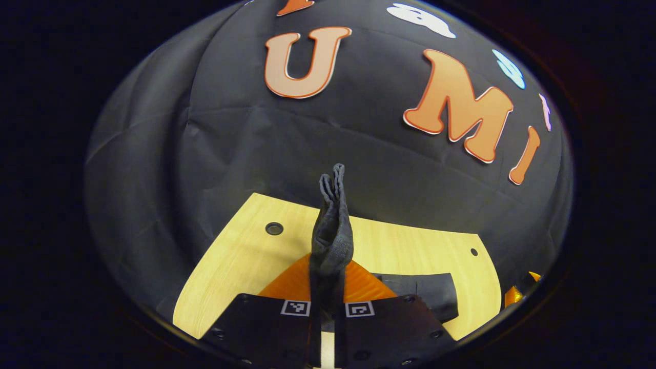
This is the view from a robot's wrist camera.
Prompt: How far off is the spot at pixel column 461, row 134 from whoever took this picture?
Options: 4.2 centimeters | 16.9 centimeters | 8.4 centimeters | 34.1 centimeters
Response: 34.1 centimeters

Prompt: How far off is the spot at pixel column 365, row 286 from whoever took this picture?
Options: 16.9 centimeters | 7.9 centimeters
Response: 7.9 centimeters

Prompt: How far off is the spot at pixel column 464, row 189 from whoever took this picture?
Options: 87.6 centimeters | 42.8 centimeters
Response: 42.8 centimeters

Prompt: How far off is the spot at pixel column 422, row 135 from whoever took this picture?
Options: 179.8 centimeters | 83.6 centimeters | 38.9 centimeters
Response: 38.9 centimeters

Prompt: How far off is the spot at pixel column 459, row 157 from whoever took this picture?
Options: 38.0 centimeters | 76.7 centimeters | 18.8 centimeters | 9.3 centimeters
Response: 38.0 centimeters

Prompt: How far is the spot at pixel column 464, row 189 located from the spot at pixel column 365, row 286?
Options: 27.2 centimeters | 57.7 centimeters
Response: 57.7 centimeters

